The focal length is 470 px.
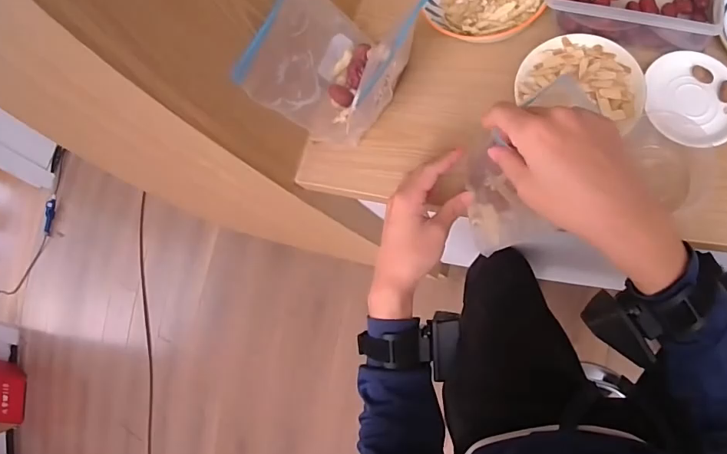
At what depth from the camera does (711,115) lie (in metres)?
0.417

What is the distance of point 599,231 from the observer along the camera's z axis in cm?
27.4

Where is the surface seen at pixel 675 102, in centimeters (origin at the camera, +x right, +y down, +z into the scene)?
(35.2, -13.9, 43.9)

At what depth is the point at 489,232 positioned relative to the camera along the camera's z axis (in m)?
0.501

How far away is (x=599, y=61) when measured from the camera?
47.2 cm

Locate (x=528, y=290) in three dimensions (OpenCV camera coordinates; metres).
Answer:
(0.277, 0.114, 0.768)

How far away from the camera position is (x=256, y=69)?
1.659ft

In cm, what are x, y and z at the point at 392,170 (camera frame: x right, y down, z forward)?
(3.5, -6.7, 55.8)

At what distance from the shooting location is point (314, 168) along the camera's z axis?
0.621m

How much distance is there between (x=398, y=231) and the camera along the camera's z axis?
1.492 feet

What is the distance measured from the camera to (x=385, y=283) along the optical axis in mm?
451

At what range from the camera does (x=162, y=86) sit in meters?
0.404
